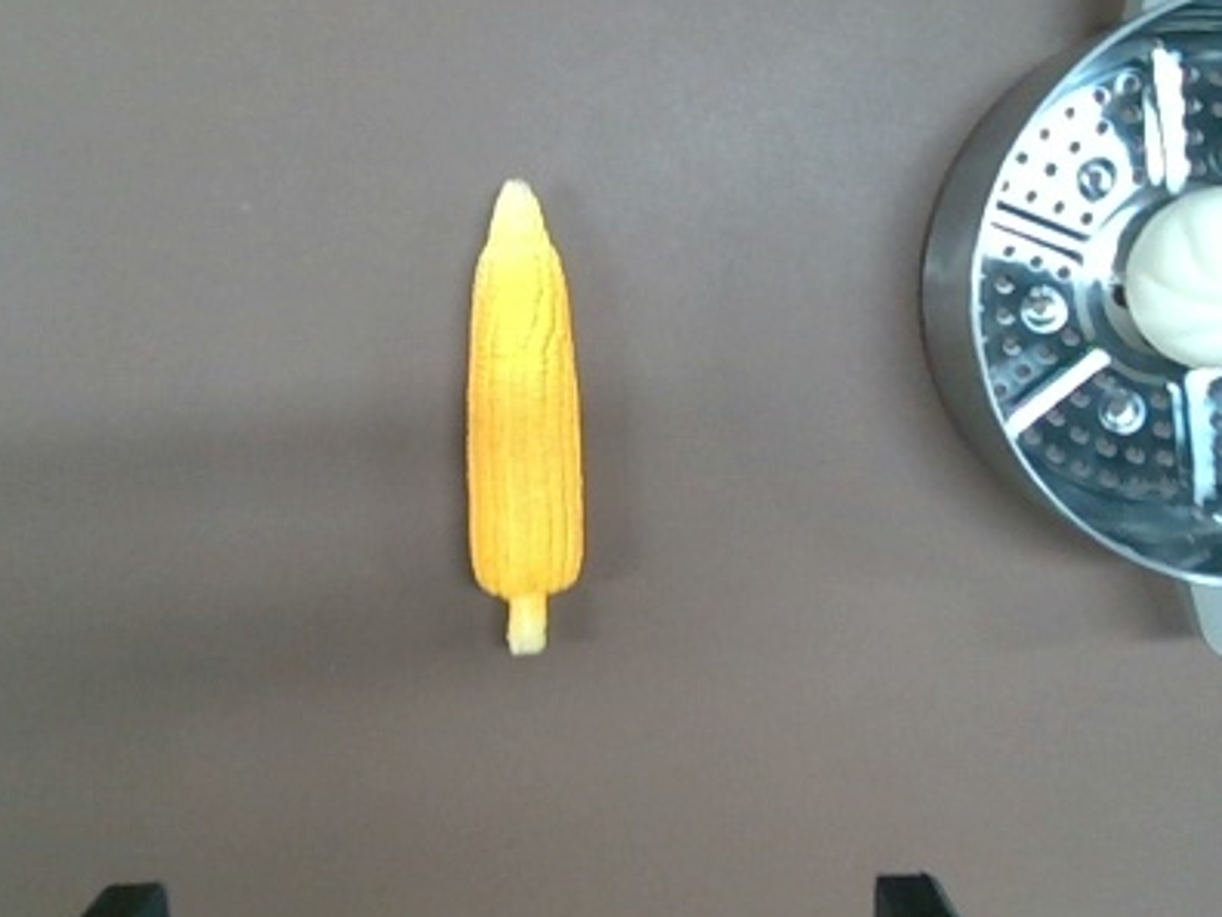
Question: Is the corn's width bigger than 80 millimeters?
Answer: no

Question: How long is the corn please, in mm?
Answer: Probably 209 millimeters.

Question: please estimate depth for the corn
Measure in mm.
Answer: Close to 516 millimeters.

